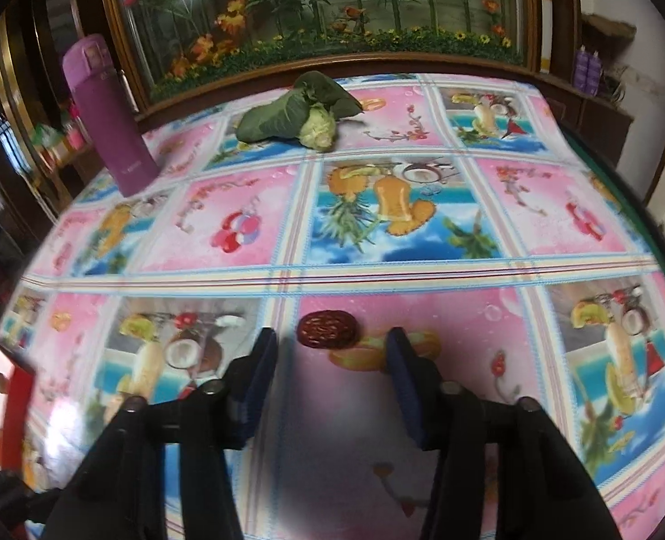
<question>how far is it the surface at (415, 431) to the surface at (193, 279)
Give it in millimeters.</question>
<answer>My estimate is 162 millimeters.</answer>
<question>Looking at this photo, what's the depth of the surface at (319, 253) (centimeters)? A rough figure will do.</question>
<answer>I'd say 17 centimeters.</answer>
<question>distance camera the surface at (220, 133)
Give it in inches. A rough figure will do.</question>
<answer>I'd estimate 13 inches.</answer>
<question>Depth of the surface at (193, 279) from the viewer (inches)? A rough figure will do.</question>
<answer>Its depth is about 7 inches.</answer>
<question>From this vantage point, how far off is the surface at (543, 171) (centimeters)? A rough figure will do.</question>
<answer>Roughly 21 centimeters.</answer>
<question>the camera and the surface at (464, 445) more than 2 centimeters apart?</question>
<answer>yes</answer>
